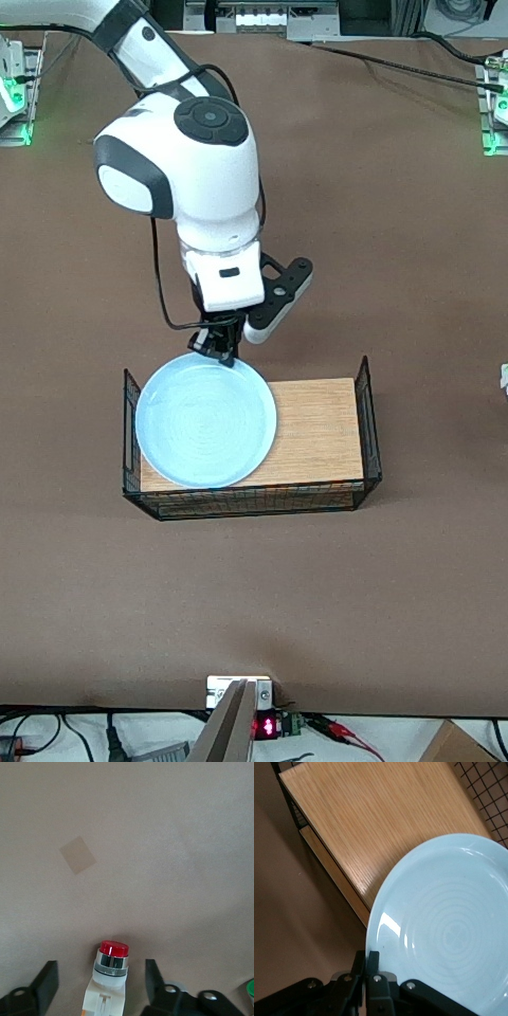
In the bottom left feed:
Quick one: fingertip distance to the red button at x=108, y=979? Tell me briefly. Measured from the fingertips, the red button at x=108, y=979 is 0.011 m away.
